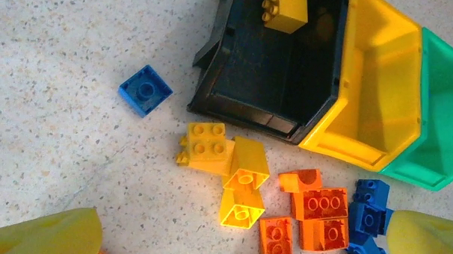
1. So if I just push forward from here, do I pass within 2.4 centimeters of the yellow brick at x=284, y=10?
no
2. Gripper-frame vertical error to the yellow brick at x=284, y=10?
The gripper should go 3.4 centimeters up.
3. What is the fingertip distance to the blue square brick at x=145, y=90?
roughly 18.6 centimeters
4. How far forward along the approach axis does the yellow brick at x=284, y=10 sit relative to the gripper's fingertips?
That'd be 26.3 centimeters.
